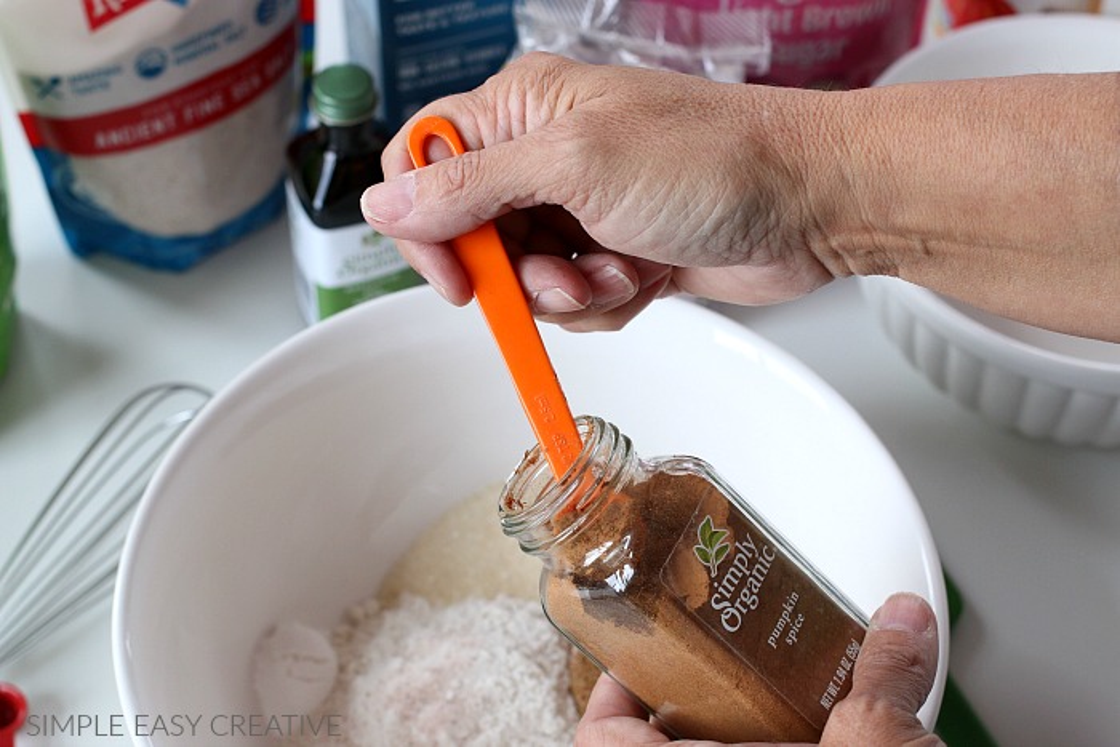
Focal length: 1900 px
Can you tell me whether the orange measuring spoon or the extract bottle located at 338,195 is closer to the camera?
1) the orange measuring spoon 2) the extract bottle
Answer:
1) the orange measuring spoon
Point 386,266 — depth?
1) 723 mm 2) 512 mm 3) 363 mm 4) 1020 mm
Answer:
1) 723 mm
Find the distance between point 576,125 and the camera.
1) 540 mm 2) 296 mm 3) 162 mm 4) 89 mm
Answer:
1) 540 mm
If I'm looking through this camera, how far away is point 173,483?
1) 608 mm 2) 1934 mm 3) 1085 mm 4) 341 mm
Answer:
1) 608 mm
